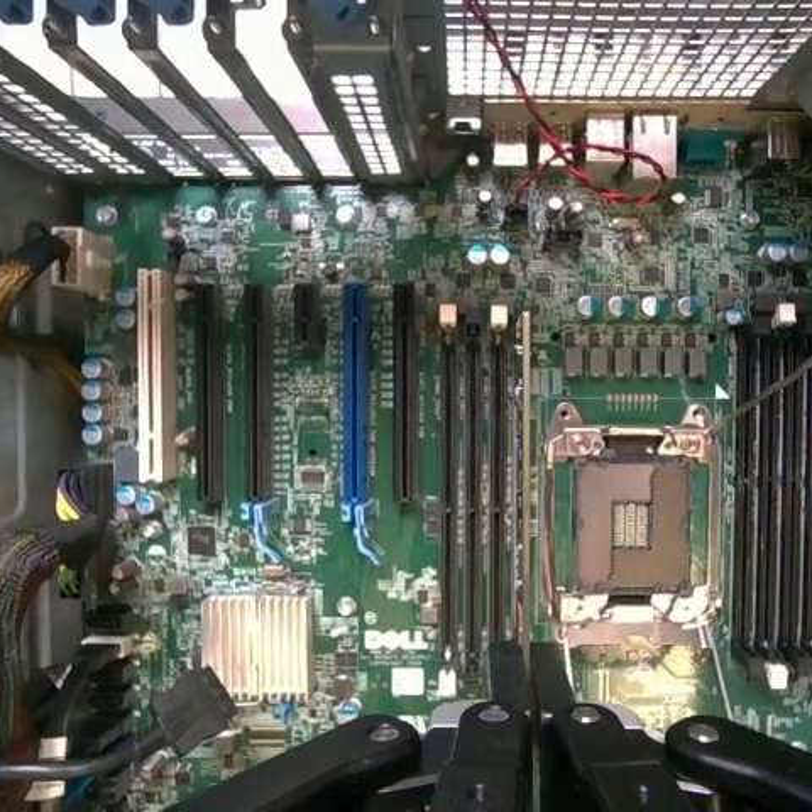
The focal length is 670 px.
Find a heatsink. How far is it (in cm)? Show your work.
Position in the image: (254, 643)
Edges: (202, 647), (312, 647)
Span in the image = 312 - 202 = 110 px
Actual span ≈ 4.6 cm
Depth = focal length · actual span / span in the image = 670 · 4.6 / 110 = 28.0 cm
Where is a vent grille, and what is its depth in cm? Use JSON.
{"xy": [609, 43], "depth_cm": 20.5}
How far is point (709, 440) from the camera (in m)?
0.283
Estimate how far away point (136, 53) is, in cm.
17.5
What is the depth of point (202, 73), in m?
0.188
